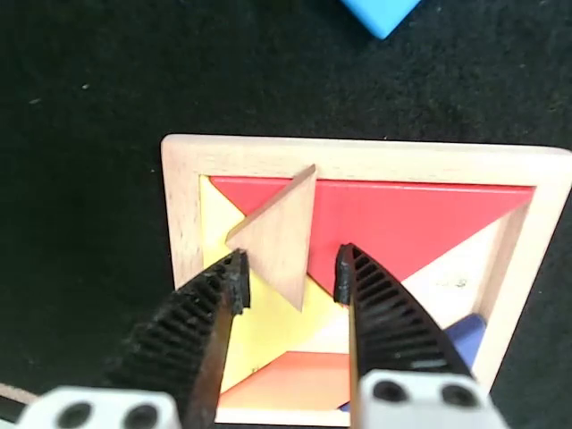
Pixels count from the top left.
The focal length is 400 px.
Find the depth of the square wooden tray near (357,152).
~11.8 centimeters
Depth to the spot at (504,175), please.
~12.2 centimeters
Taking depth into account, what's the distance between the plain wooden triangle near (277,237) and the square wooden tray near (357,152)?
~3.5 centimeters
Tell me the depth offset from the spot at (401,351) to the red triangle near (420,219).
~4.0 centimeters
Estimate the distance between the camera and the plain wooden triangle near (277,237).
~12.4 centimeters
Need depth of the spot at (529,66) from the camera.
~11.5 centimeters
